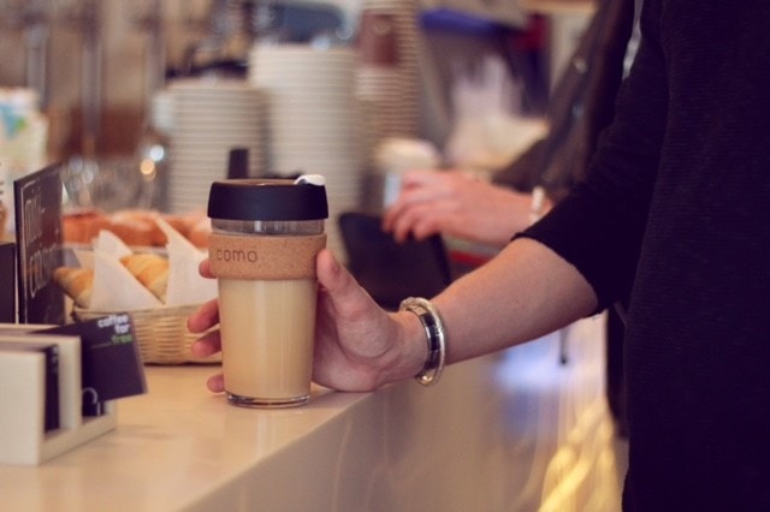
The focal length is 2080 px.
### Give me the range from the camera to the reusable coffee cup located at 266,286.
154 cm

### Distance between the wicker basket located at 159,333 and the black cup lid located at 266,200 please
25 cm

